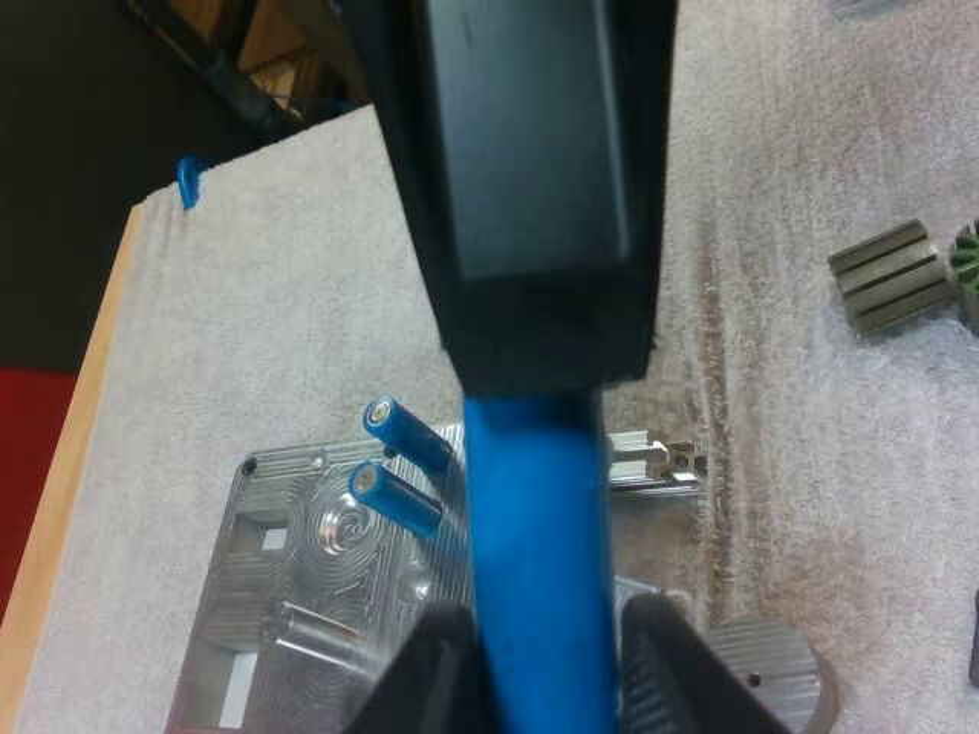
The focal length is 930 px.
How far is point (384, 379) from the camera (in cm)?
56.6
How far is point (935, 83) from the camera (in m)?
0.47
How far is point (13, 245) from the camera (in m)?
1.02
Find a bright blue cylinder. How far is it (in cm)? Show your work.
Pixel: (536, 450)
Opposite edges: (473, 569), (607, 562)
Size in pixels = sqrt((607 - 473)^2 + (569 - 562)^2) = 134 px
True size ≈ 1.5 cm
Distance from the camera = focal length * true size / size in pixels = 930 * 1.5 / 134 = 10.4 cm
